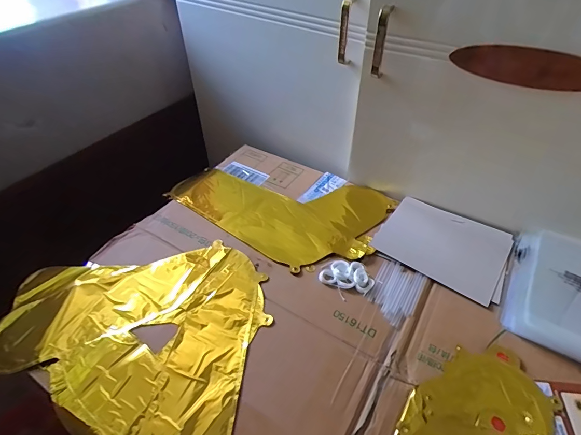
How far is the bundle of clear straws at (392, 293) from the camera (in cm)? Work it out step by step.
Edge pixels: (418, 272), (391, 325)
Physical size ~ 8.9 cm
Size in pixels = sqrt((418 - 391)**2 + (325 - 272)**2) = 59 px
Focal length ~ 360 px
Distance from the camera = focal length * physical size / size in pixels = 360 * 8.9 / 59 = 54.3 cm
